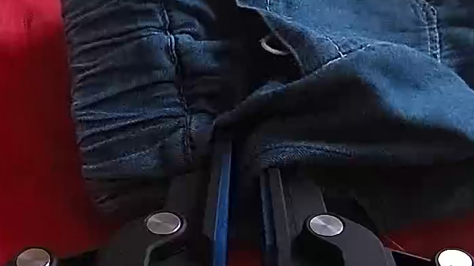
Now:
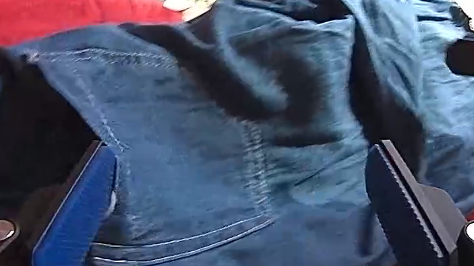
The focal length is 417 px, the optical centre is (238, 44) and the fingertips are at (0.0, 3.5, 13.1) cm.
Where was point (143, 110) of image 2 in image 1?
out of view
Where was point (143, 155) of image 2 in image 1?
[332, 19]
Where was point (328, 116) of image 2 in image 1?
out of view
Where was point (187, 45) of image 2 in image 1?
out of view
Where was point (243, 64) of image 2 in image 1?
out of view
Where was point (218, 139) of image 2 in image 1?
[398, 13]
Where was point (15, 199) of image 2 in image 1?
[230, 52]
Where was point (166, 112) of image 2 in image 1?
out of view
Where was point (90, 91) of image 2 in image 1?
out of view
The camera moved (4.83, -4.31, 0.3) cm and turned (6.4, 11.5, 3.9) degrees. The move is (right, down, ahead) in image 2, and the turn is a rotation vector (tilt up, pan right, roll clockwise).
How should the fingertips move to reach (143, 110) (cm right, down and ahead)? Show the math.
In image 1: out of view, so can't triangulate
Estimated depth: about 18.7 cm
Right of the camera = (x - centre x) * depth / focal length = (143 - 238) * 18.7 / 417 = -4.3 cm
Down from the camera = (y - centre y) * depth / focal length = (110 - 44) * 18.7 / 417 = 3.0 cm
From the fingertips = (right, down, depth) - fingertips = (-4.3, 3.0, 18.7) - (0.0, 3.5, 13.1) = (-4.3, -0.5, 5.6) cm
Between the fingers? no
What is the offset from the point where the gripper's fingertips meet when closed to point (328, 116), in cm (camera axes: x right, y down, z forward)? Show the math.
In image 1: out of view, so can't triangulate
Estimated depth: about 22.5 cm
Right of the camera: about 5.0 cm
Down from the camera: about 4.0 cm
From the fingertips = (right, down, depth) - fingertips = (5.0, 4.0, 22.5) - (0.0, 3.5, 13.1) = (5.0, 0.5, 9.4) cm
Between the fingers? no
